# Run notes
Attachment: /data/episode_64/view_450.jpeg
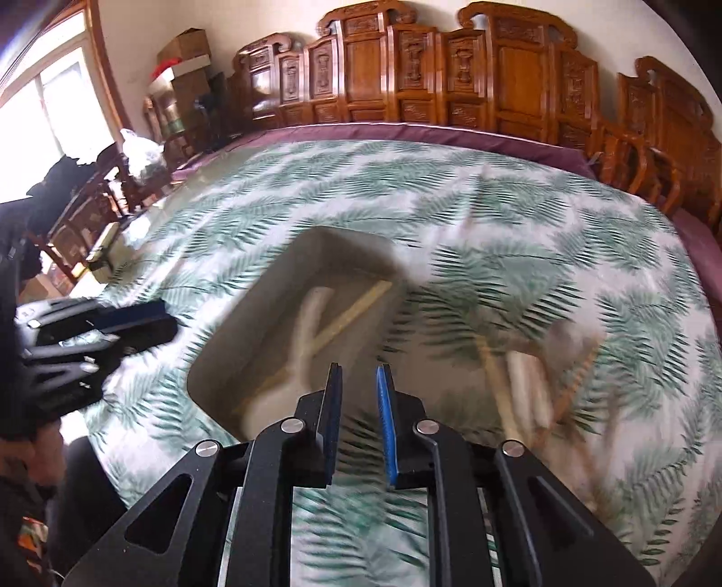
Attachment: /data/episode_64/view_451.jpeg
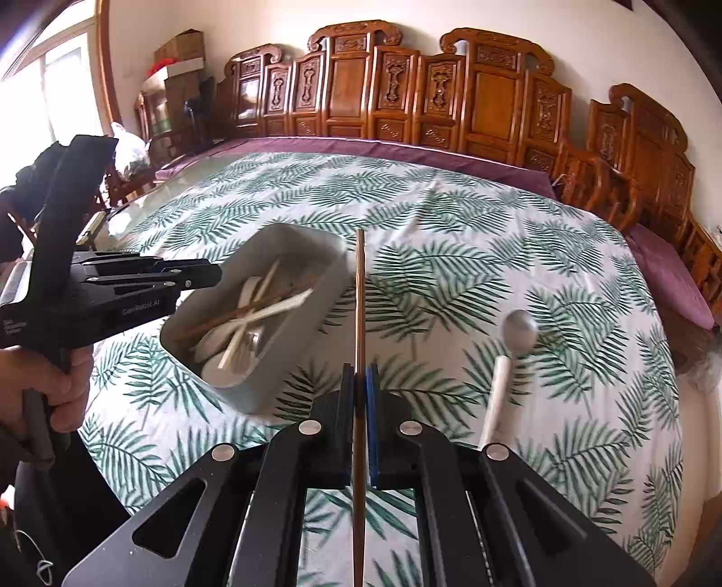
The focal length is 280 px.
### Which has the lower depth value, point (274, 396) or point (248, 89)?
point (274, 396)

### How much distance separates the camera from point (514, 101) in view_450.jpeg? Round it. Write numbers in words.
seventy-seven centimetres

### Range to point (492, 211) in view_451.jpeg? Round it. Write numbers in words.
forty-five centimetres

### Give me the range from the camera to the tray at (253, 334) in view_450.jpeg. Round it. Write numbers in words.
twenty-six centimetres

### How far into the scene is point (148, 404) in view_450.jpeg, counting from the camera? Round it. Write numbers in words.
twenty-three centimetres

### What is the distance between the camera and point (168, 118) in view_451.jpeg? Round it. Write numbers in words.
one hundred twenty centimetres

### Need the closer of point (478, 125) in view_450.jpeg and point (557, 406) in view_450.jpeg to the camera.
point (557, 406) in view_450.jpeg

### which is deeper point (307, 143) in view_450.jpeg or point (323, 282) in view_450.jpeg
point (307, 143) in view_450.jpeg

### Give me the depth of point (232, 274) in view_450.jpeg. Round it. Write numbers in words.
thirty-five centimetres

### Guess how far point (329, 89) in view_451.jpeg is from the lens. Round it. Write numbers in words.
one hundred twelve centimetres

